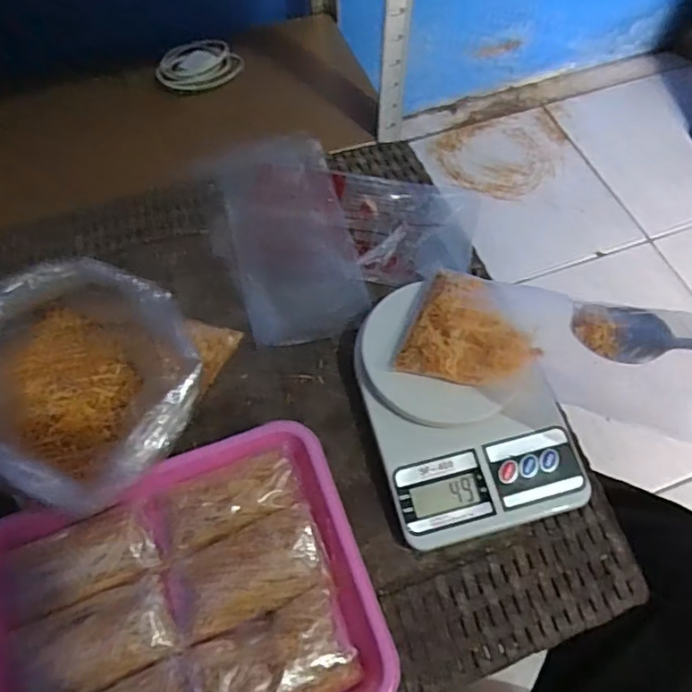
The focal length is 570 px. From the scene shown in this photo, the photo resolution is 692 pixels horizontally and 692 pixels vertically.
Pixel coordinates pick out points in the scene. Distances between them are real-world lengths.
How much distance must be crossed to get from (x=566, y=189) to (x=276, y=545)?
981 millimetres

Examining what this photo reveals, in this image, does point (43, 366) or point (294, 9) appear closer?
point (43, 366)

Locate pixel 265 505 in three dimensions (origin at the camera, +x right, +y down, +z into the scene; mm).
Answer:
(-51, 101, 363)

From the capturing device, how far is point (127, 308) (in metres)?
0.407

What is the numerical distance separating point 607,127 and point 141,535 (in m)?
1.207

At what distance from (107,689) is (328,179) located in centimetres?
40.7

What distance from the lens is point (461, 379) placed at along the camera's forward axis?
1.260 ft

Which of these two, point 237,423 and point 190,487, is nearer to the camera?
point 190,487

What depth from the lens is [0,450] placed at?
31.1 centimetres

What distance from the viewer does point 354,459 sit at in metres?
0.403

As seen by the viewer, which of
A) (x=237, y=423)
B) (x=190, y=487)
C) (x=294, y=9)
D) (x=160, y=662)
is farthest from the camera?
(x=294, y=9)

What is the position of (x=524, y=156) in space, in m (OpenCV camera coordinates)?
(0.354, -0.377, 1.138)

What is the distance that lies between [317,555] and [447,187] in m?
0.891

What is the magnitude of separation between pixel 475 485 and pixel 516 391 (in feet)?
0.231

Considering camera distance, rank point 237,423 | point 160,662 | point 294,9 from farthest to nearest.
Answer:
1. point 294,9
2. point 237,423
3. point 160,662

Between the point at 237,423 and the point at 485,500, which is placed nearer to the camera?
the point at 485,500

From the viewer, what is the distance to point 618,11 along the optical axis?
117.0 cm

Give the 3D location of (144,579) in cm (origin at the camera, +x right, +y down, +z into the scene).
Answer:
(-12.2, 14.1, 34.7)

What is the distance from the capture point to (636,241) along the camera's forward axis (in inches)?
40.99

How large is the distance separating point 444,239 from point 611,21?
1.014 m

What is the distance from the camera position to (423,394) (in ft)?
1.294

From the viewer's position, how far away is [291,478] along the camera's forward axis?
36.9 cm

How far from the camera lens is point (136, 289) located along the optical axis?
39.1 cm
